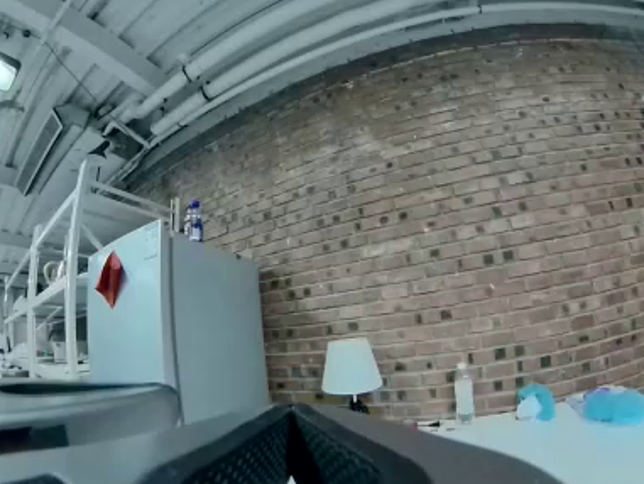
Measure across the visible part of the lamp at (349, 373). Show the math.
Actual size ≈ 19.1 cm
Endpoints: (325, 370), (380, 378)
Size in pixels = √((380 − 325)² + (378 − 370)²) = 56 px
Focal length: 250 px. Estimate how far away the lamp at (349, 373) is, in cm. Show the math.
Distance from the camera = focal length × actual size ÷ size in pixels = 250 × 19.1 ÷ 56 = 85.3 cm
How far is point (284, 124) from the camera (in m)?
1.28
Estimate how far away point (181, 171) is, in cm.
161.1
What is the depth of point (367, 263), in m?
1.02
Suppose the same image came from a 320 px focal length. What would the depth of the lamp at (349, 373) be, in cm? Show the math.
Distance from the camera = focal length × actual size ÷ size in pixels = 320 × 19.1 ÷ 56 = 109.1 cm
